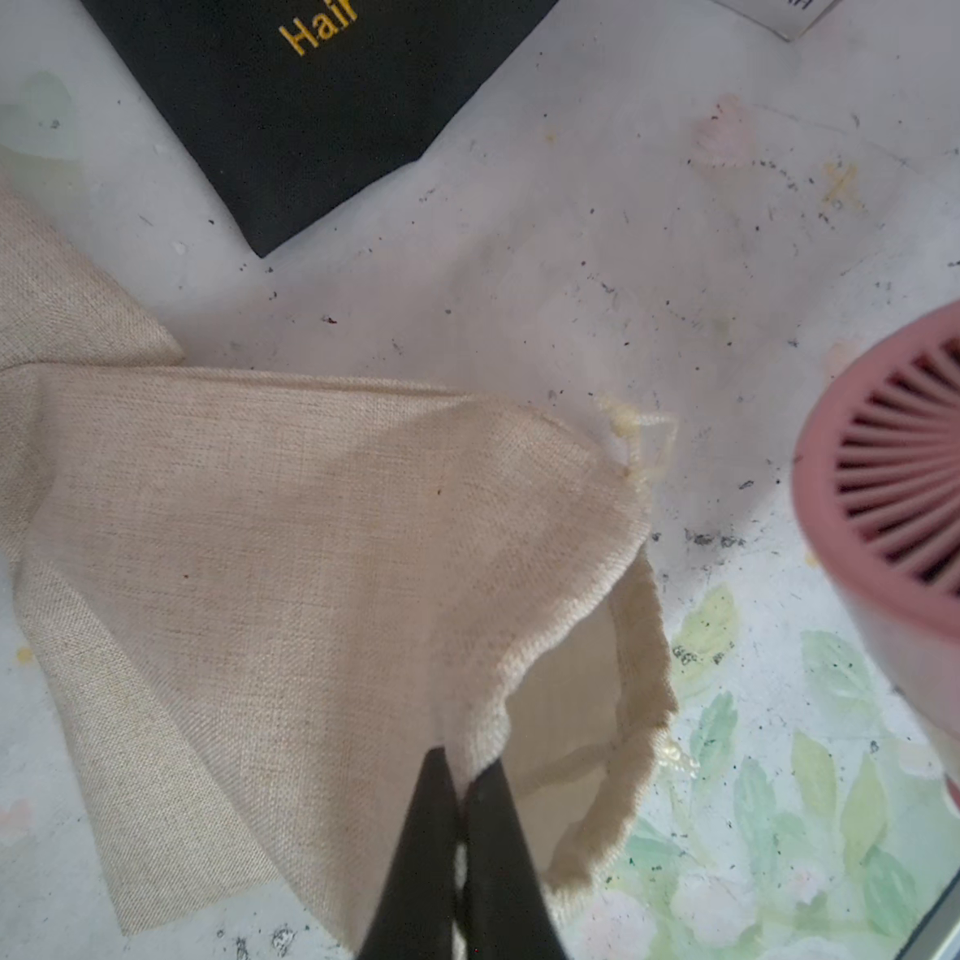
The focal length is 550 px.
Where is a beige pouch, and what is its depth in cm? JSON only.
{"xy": [215, 614], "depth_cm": 15.0}
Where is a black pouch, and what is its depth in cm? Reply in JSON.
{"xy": [301, 92], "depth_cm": 22.6}
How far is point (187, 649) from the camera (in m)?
0.149
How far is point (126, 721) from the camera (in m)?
0.194
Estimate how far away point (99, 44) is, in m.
0.220
